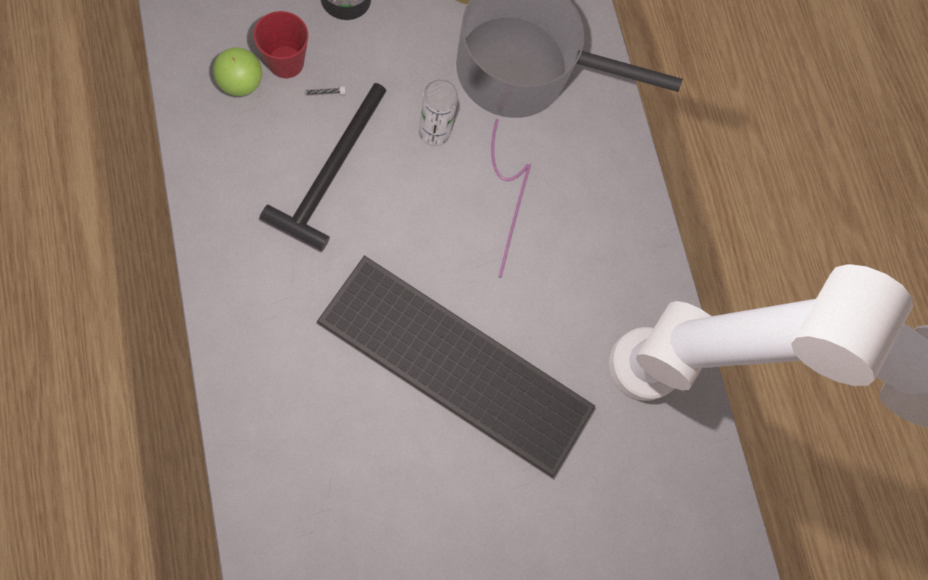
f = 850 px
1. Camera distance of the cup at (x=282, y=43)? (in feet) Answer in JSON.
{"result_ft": 4.7}
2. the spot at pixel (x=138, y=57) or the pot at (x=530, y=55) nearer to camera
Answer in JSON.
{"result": "pot at (x=530, y=55)"}
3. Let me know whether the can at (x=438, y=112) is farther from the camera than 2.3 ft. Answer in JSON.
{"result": true}
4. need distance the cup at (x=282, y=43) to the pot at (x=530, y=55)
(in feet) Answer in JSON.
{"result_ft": 1.4}
